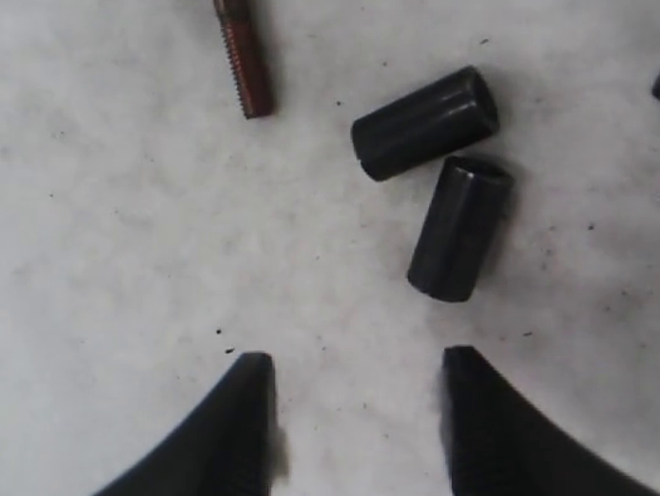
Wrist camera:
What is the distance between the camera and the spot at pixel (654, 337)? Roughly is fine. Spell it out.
Six inches.
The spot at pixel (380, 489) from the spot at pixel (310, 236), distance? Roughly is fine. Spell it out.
Three inches.
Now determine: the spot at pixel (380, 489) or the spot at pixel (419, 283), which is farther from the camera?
The spot at pixel (380, 489).
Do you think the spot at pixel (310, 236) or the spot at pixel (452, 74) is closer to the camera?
The spot at pixel (452, 74).
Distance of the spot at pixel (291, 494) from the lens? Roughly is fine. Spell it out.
Eight inches.
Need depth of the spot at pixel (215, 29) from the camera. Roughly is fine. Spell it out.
Seven inches.
